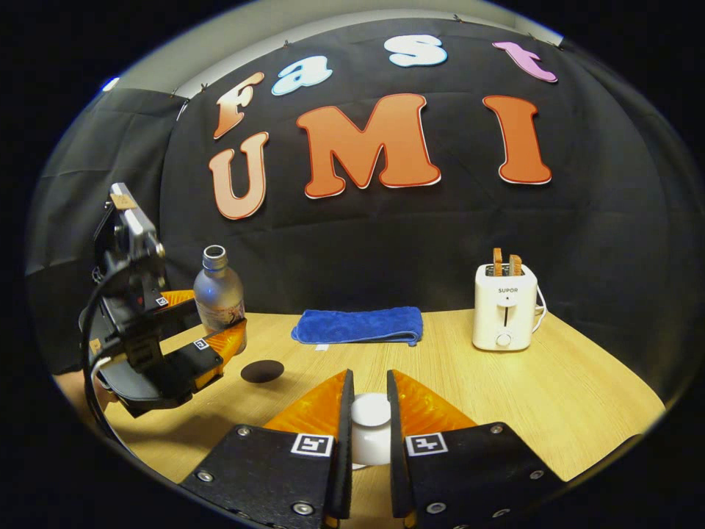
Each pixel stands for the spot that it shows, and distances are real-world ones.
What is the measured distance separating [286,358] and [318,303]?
0.268m

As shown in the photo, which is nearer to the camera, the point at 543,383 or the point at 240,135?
the point at 543,383

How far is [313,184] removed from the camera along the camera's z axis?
2.019 ft

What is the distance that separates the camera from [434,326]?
55.0 cm

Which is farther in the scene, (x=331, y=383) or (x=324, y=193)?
(x=324, y=193)

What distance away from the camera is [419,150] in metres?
0.502

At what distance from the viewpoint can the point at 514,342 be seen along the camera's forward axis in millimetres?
337

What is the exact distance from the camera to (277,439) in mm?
61

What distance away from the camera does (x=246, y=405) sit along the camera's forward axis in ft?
1.009

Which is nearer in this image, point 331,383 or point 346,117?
point 331,383

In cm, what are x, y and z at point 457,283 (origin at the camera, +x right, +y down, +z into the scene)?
(28.2, 5.8, 57.9)

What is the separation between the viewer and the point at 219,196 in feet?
2.447

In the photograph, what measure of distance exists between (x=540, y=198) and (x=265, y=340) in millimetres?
856

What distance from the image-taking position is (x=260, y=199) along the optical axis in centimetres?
68.5

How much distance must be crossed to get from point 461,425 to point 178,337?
917 millimetres

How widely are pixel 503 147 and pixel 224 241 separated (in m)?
0.954

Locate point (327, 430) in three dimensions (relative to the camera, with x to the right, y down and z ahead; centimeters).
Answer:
(-1.2, 8.2, 7.7)

